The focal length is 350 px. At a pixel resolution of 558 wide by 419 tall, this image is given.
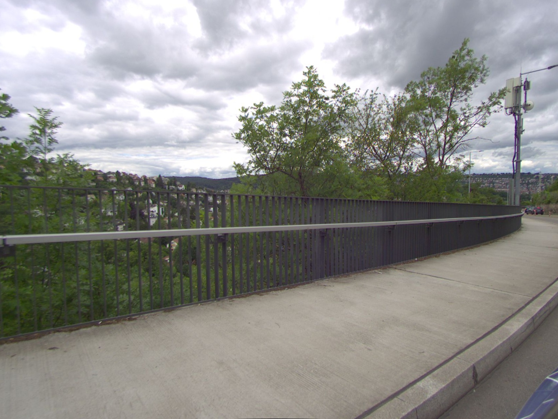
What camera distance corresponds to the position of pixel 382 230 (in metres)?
6.84

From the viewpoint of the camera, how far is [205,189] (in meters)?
4.12

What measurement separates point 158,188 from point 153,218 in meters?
0.33

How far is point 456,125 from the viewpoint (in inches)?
521

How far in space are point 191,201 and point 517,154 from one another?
2592 cm

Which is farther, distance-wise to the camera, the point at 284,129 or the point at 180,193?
the point at 284,129

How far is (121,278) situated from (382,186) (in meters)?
33.2

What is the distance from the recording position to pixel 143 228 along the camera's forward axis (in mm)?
3559

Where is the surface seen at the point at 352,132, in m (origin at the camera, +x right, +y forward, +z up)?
(2.49, 11.67, 2.52)

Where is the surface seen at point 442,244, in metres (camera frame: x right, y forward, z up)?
(4.23, 8.96, -0.87)

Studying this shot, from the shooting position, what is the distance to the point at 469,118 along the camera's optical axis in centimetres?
1315

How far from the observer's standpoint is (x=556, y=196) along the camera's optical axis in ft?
213

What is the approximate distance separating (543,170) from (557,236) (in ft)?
266

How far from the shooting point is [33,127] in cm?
472

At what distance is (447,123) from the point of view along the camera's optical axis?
13.1 m

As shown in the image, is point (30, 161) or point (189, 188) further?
point (30, 161)

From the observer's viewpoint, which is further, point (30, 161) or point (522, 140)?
point (522, 140)

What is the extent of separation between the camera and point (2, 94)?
4124mm

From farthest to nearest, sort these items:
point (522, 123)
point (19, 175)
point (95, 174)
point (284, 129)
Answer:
point (522, 123) > point (284, 129) > point (95, 174) > point (19, 175)

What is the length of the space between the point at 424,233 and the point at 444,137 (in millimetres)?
5040

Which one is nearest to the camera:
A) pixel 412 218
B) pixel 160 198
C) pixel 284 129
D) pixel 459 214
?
pixel 160 198

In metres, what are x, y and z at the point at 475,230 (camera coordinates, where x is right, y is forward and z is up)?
(6.14, 10.81, -0.62)

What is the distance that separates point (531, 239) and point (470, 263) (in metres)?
7.69
